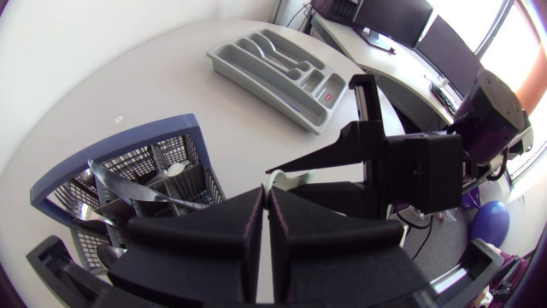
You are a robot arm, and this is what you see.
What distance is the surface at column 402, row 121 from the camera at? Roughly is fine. 72 in
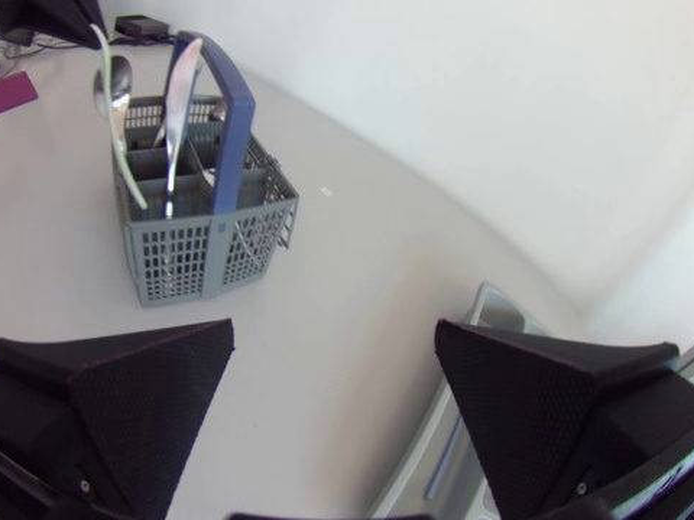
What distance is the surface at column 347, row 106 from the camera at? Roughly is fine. 28 in
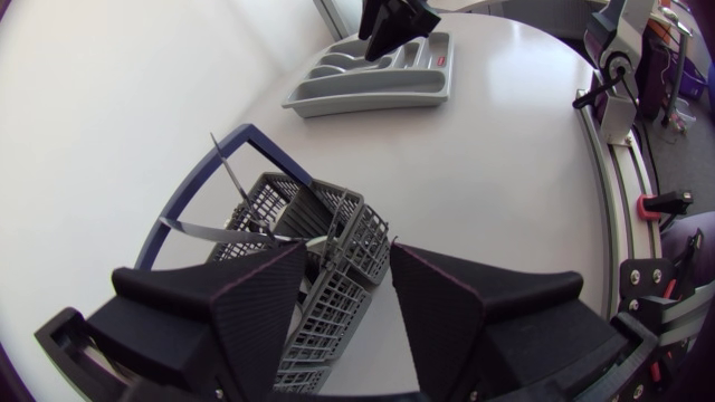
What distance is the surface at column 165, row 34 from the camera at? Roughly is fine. 20 in
